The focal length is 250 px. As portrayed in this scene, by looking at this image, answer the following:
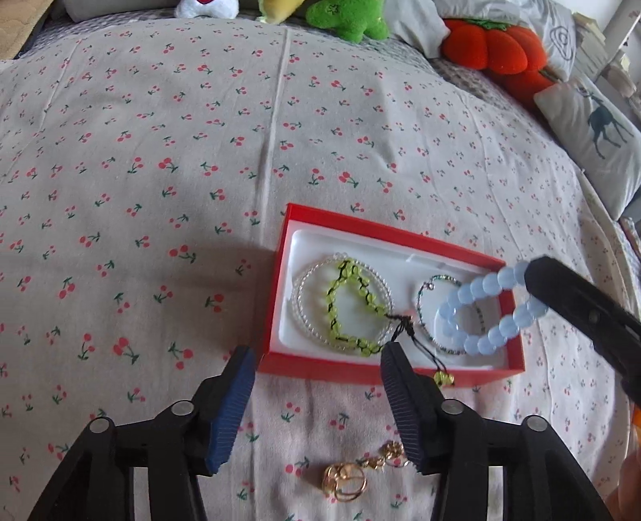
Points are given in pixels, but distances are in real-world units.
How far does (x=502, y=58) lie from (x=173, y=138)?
0.758 meters

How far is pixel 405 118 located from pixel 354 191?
16.0cm

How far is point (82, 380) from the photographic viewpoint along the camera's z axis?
0.130m

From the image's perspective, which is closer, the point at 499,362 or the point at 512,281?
the point at 512,281

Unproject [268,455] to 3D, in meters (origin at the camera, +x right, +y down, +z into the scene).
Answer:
(-0.032, 0.113, 0.152)

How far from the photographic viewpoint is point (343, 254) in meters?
0.191

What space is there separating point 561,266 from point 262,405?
17.7 centimetres

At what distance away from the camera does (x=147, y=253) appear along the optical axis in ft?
0.592

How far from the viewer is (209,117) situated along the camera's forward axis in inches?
10.03

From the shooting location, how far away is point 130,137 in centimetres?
21.5

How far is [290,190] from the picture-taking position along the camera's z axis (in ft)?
0.785

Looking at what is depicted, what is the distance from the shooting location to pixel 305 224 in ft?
0.614

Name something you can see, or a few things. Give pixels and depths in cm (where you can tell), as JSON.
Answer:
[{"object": "clear bead bracelet", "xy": [299, 291]}, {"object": "pale blue bead bracelet", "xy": [473, 299]}, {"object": "lime-green bead bracelet", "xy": [341, 289]}, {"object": "thin green chain", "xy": [420, 299]}, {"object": "red box", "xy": [277, 297], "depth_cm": 14.6}]

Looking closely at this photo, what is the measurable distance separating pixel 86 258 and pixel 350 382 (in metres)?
0.205

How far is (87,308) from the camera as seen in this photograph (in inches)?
5.89

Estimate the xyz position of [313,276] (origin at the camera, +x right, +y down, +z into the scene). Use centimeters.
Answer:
(-0.5, 0.4, 18.1)

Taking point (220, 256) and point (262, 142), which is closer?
point (220, 256)

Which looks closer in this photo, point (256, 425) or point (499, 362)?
point (256, 425)
